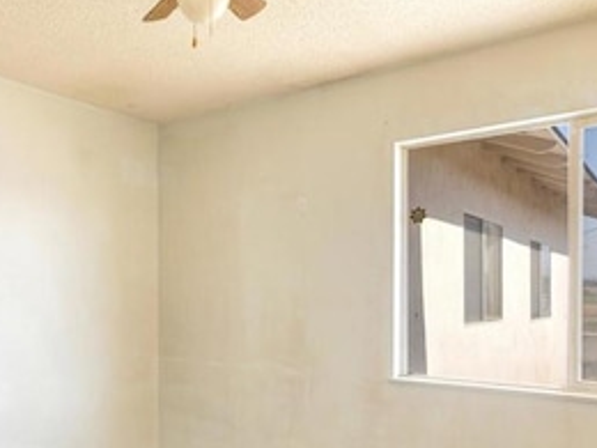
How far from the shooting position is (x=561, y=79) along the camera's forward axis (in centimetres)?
325

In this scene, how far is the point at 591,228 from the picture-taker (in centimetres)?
324

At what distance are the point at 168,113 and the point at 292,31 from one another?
1.51 meters

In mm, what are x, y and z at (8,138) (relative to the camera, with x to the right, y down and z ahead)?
(-1681, -494, 3414)

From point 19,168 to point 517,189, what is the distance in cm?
325

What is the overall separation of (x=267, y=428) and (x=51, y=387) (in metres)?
1.38

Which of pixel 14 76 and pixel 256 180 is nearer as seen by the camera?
pixel 14 76

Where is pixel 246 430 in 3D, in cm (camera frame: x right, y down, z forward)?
(-35, 134, 393)

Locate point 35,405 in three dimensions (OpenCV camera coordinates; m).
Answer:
(-1.58, 1.09, 3.43)

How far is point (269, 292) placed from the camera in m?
3.94

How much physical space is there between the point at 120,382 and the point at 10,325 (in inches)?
39.2

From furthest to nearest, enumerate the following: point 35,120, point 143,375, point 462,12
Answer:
point 143,375 → point 35,120 → point 462,12

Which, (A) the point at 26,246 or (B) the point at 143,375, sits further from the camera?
(B) the point at 143,375

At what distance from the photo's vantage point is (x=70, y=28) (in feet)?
9.29

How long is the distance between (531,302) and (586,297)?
1.36 meters

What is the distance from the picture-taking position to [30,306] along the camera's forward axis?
3.47 m

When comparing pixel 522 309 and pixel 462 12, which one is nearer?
pixel 462 12

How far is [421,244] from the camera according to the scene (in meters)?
3.83

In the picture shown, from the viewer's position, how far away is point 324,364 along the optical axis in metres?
3.71

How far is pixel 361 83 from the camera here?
3.76 metres

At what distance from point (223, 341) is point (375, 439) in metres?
1.16

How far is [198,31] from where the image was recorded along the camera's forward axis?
2981 mm

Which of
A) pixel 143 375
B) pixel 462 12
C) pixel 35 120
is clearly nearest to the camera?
pixel 462 12
